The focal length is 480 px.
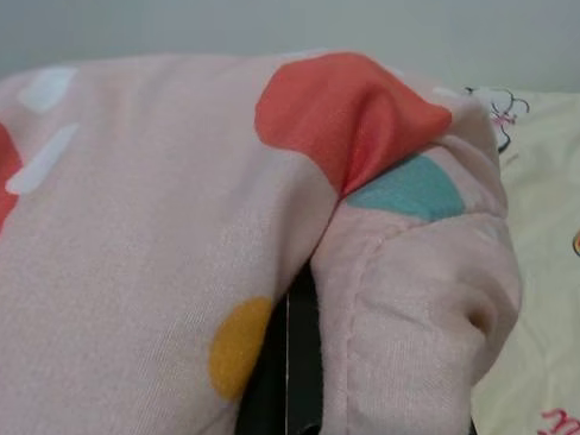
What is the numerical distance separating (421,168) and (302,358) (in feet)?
0.154

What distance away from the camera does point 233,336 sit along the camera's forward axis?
0.223ft

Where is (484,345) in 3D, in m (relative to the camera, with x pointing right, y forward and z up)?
(0.029, 0.071, -0.019)

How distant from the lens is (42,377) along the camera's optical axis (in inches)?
2.49

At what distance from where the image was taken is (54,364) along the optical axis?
0.064 meters

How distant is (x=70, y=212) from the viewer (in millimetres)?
77

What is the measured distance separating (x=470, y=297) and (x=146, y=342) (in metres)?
0.048

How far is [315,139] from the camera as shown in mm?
89

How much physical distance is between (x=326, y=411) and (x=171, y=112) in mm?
64

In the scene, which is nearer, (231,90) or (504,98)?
(231,90)

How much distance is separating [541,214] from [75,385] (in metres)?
0.563

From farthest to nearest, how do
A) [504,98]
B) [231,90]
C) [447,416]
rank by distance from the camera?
[504,98] > [231,90] > [447,416]

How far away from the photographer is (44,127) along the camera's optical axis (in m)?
0.093

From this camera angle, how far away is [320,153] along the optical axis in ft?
0.290

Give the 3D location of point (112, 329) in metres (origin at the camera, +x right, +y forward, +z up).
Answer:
(-0.024, 0.066, -0.015)

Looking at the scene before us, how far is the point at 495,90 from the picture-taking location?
745 millimetres

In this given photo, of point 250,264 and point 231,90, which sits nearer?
point 250,264

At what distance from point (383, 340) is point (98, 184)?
5.3 centimetres

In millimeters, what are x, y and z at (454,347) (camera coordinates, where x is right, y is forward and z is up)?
(22, 65, -18)

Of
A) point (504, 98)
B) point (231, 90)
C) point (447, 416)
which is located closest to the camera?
point (447, 416)

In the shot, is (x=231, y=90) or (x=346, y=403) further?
(x=231, y=90)

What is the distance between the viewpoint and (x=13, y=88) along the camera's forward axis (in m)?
0.102
